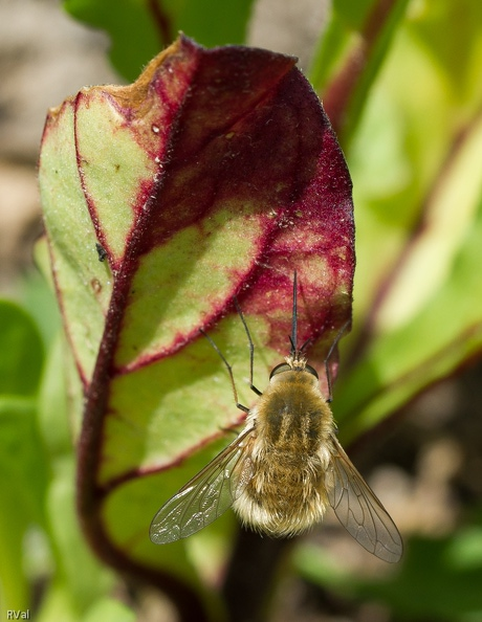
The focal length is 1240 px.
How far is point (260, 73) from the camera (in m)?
0.07
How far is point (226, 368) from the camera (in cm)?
7.9
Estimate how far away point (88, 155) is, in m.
0.07
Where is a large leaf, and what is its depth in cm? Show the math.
Position in the image: (182, 264)
Endpoints: (119, 565), (233, 50)
Size in the image = √((233 - 119)² + (565 - 50)²) = 527 px
Physical size ≈ 3.1 cm
Depth = focal length × physical size / size in the image = 1240 × 3.1 / 527 = 7.3 cm
